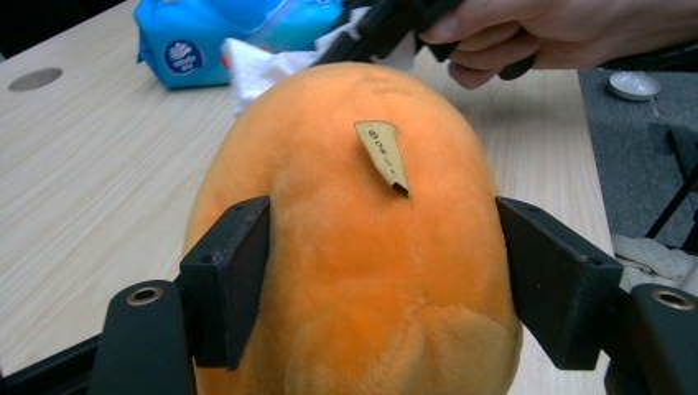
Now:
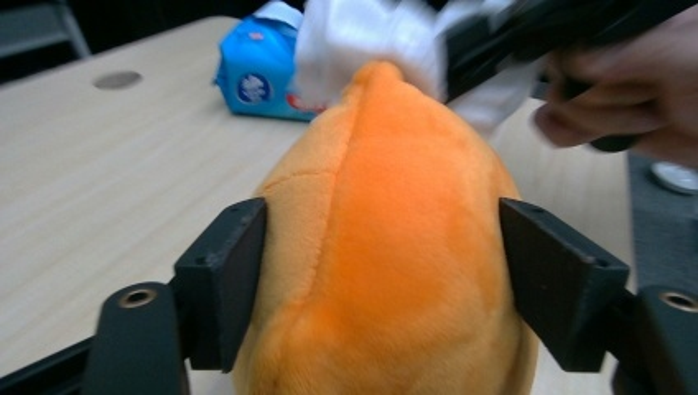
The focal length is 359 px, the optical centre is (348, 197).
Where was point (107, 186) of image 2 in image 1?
[44, 187]
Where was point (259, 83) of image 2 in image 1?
[187, 49]
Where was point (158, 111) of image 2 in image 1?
[88, 101]
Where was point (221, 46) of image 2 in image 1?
[136, 16]
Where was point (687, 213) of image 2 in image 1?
[645, 118]
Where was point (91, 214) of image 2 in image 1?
[30, 218]
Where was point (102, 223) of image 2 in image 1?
[45, 223]
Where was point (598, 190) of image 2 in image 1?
[551, 94]
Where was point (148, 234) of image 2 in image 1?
[97, 224]
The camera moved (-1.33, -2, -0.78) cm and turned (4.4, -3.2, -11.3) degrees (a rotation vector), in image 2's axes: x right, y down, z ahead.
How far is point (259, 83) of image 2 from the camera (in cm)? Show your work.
In image 1: (187, 49)
Lens distortion: small
Without the rotation = (187, 49) rotated by (-4.4, 3.2, 11.3) degrees = (242, 58)
Shift in y = 58 - 83 = -25 px
Pixels from centre = 58 - 197 = -139 px
Depth = (focal length · move down - pixels from centre · move ahead) / shift = (359 · (-2) - (-139) · (-0.78)) / (-25) = (-718 - 108.42) / (-25) = -826.42 / (-25) = 33.1 cm
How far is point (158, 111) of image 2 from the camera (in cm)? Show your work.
In image 1: (88, 101)
Lens distortion: small
Without the rotation = (88, 101) rotated by (-4.4, 3.2, 11.3) degrees = (142, 89)
Shift in y = 89 - 111 = -22 px
Pixels from centre = 89 - 197 = -108 px
Depth = (focal length · move down - pixels from centre · move ahead) / shift = (359 · (-2) - (-108) · (-0.78)) / (-22) = (-718 - 84.24) / (-22) = -802.24 / (-22) = 36.5 cm
